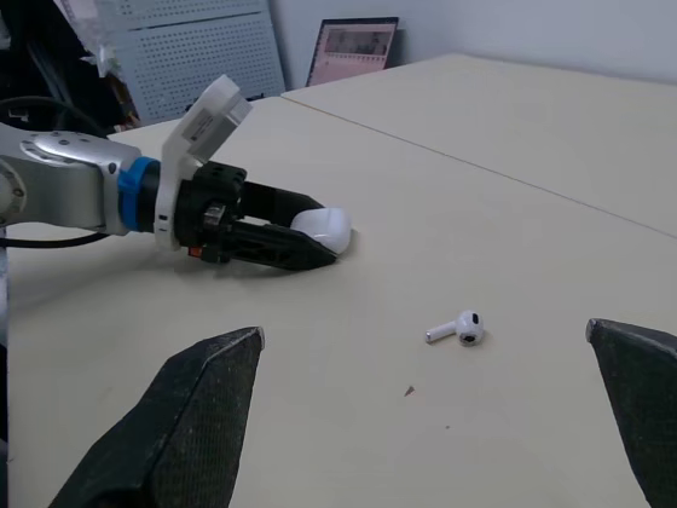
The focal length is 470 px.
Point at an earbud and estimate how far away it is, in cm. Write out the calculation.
Pixel: (468, 325)
Edge pixels: (434, 328), (482, 328)
Size in the image = 482 − 434 = 48 px
Physical size ≈ 2.7 cm
Distance = focal length × physical size ÷ size in the image = 470 × 2.7 ÷ 48 = 26.4 cm
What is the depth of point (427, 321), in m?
0.27
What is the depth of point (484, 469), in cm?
19.1
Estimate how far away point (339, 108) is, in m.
0.69
